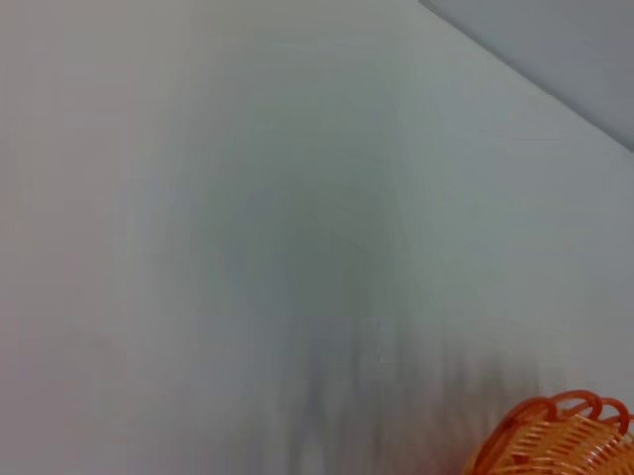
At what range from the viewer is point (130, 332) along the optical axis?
0.585 ft

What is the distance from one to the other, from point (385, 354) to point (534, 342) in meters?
0.108

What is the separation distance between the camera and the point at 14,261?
0.540 ft

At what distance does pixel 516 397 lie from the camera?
0.932 ft

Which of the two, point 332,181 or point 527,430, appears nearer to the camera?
point 527,430

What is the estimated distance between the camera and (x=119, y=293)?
0.590ft

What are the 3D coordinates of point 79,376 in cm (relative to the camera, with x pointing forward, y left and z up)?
(16.6, 6.3, -3.7)

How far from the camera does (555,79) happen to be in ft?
1.342

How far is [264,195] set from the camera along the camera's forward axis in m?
0.226

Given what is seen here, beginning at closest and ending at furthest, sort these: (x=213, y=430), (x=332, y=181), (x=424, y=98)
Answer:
(x=213, y=430) < (x=332, y=181) < (x=424, y=98)

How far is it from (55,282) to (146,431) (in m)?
0.049

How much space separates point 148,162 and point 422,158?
146mm

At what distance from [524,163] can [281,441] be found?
0.781ft

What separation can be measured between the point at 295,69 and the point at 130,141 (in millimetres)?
90

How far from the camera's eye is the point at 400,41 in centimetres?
31.6

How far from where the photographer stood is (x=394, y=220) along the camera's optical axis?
0.269m

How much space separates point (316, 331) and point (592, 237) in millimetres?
243

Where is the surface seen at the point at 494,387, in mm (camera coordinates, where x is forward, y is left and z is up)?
(277, -84, -67)

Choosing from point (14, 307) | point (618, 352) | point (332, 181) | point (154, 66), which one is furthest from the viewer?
point (618, 352)

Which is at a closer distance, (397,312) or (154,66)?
(154,66)

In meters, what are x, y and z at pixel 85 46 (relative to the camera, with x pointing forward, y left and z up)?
(0.199, 0.073, 0.063)

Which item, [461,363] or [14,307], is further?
[461,363]

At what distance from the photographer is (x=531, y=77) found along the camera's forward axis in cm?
40.4
